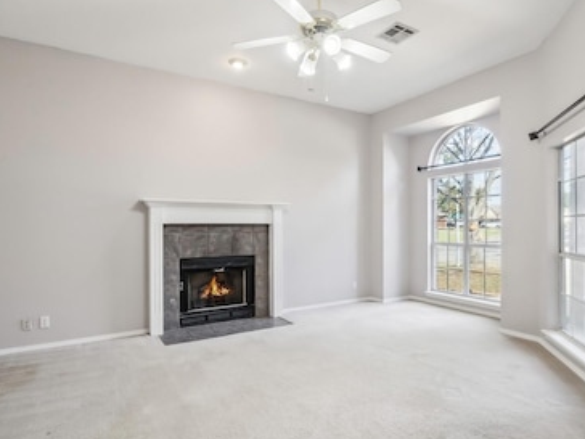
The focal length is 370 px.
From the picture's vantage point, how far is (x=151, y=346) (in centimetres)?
392

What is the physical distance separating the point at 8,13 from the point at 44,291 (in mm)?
2539

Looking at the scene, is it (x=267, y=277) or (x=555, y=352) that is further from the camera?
(x=267, y=277)

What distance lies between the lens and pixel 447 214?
5769 mm

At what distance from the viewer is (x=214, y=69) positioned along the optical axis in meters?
4.49

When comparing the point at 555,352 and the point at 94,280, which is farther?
the point at 94,280

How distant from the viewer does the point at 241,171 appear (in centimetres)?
506

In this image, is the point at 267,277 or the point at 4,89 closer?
the point at 4,89

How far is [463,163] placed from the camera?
5.51 meters

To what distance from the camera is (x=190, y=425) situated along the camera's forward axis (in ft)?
7.69

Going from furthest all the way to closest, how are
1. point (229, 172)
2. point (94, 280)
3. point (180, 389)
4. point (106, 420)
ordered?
point (229, 172) → point (94, 280) → point (180, 389) → point (106, 420)

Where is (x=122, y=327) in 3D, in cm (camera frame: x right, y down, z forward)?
(-185, 120, 426)

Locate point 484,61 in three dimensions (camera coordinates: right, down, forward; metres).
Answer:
(2.23, -1.80, 4.17)

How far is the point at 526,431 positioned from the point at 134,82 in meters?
4.80

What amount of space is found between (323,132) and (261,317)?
2.90 metres

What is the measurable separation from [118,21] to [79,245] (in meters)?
2.23

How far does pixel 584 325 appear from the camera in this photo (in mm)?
3120

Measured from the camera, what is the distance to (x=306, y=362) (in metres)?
3.36

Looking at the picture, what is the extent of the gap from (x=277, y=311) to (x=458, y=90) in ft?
12.5

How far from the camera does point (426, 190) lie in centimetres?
603

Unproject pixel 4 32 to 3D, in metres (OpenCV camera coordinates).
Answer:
(-2.68, -1.74, 3.75)

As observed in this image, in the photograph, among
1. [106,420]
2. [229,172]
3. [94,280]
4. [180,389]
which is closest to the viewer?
[106,420]

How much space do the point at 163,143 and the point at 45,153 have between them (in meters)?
1.14
